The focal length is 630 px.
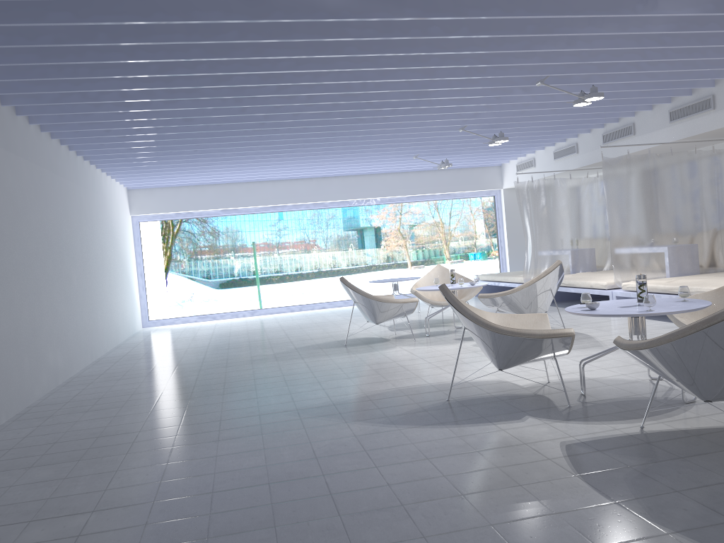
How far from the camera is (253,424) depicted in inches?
153

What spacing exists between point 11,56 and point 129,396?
2652mm

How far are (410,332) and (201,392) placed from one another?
8.42 feet

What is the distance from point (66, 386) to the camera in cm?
585

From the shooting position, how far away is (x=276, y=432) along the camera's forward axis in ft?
12.0

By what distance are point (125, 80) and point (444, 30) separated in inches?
99.3

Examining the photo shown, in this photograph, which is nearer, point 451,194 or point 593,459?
point 593,459

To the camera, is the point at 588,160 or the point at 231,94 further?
the point at 588,160

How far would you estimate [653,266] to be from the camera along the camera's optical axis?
7.39 m

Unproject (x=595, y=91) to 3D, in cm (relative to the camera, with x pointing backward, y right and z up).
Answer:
(-581, 217, 167)

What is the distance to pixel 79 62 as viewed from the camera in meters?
4.25

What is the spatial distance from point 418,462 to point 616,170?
5.47 m

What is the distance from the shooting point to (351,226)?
13565 mm

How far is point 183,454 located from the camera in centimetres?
339

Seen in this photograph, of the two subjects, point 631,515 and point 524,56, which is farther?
point 524,56

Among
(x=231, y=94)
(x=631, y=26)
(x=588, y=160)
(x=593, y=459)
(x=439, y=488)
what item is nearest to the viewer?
(x=439, y=488)

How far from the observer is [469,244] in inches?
555

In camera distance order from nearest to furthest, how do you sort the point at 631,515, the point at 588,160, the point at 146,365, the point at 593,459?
the point at 631,515, the point at 593,459, the point at 146,365, the point at 588,160

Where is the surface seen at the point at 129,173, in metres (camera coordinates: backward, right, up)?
(-9.29, -3.45, 1.45)

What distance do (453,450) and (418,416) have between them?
26.9 inches

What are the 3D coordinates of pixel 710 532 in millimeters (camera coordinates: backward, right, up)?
(-2037, 1131, -849)

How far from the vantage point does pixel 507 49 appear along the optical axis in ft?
15.9

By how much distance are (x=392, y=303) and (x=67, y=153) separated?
4043 millimetres
